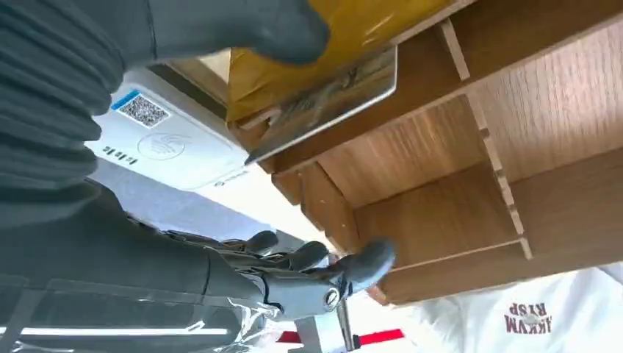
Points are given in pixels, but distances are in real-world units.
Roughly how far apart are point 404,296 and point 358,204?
0.253 feet

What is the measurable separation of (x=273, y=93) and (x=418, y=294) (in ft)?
0.58

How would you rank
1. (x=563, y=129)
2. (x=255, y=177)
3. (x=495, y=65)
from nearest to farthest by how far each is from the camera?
(x=495, y=65) → (x=563, y=129) → (x=255, y=177)

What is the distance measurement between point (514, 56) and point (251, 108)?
0.11 metres

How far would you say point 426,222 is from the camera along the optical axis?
0.22m

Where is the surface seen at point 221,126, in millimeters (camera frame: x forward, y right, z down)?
(214, -61, -35)

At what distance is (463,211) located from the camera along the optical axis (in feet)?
0.70

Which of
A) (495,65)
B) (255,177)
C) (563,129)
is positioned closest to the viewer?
(495,65)

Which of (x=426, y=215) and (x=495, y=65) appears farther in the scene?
(x=426, y=215)

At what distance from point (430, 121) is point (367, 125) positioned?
7.6 centimetres

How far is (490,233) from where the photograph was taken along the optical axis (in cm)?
19.8

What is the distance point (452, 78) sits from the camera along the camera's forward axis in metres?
0.12

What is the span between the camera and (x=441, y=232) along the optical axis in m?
0.22

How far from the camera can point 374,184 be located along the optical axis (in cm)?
24.2

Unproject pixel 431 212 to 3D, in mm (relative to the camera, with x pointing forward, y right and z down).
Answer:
(226, 85, 24)

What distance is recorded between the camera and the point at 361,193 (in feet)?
0.82

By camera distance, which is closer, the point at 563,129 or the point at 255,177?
the point at 563,129

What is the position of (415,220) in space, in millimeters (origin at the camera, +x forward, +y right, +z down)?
(229, 75, 30)

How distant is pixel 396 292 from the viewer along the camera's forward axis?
0.775ft

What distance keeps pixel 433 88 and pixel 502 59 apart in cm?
2.6

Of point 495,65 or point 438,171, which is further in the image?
point 438,171

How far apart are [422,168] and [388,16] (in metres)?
0.14

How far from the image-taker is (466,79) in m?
0.12
